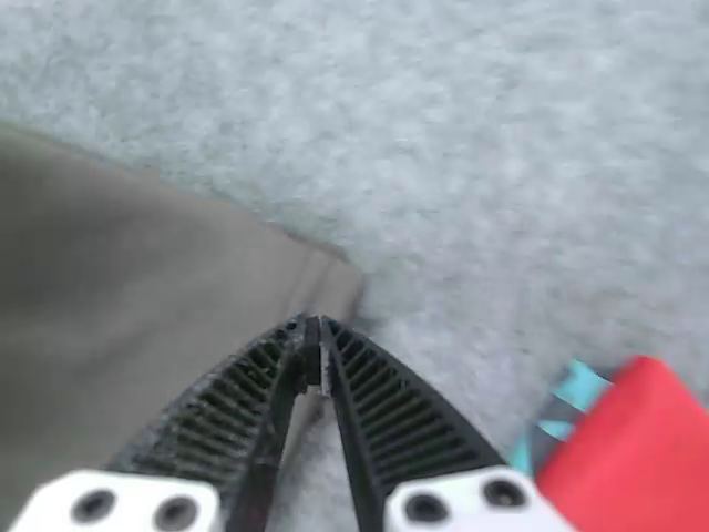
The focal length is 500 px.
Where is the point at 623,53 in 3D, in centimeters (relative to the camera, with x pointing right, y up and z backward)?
(9.4, 7.1, -17.4)

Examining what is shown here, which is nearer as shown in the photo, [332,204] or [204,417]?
[204,417]

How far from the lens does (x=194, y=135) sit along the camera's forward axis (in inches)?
6.69

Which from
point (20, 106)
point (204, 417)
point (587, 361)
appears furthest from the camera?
point (587, 361)

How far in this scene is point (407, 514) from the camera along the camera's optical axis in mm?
73

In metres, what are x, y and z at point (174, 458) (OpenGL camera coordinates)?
(-0.029, -0.033, -0.084)

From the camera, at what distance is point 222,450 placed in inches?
3.39

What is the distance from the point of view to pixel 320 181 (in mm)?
175

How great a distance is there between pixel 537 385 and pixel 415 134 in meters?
0.104

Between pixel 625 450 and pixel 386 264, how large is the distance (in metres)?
0.096

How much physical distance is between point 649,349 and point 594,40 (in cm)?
11.5

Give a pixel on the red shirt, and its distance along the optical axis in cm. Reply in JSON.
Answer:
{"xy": [638, 448], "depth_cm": 15.8}

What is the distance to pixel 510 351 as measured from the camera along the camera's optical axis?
0.616 ft

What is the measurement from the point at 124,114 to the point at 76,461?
12.3 centimetres

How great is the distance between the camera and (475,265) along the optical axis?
0.598 ft

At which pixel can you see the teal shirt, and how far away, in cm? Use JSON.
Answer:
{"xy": [571, 394], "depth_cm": 17.9}

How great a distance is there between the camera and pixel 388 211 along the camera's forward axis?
177mm

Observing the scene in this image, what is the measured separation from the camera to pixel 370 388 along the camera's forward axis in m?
0.105

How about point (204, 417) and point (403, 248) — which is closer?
point (204, 417)
